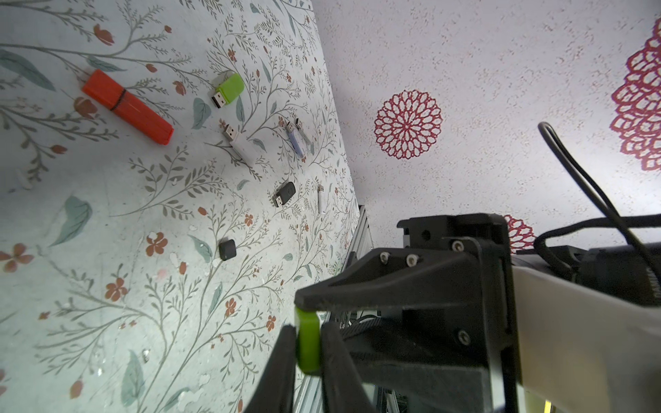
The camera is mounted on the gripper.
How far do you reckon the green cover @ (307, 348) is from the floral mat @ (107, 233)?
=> 0.151 m
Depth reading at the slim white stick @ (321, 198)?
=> 0.460 m
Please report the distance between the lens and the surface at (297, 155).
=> 0.396 m
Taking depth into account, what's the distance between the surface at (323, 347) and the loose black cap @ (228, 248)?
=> 0.177 m
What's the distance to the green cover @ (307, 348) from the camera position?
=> 0.083 m
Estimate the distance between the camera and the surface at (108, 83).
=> 0.154 m
